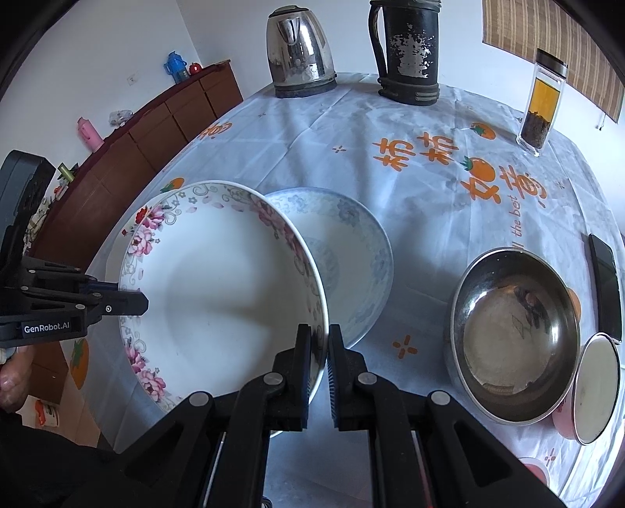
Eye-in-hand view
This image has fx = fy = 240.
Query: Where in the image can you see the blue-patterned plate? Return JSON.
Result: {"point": [348, 258]}
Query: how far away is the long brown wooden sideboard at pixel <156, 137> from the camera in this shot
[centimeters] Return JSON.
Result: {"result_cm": 138.1}
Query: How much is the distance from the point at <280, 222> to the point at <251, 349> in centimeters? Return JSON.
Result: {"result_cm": 8.3}
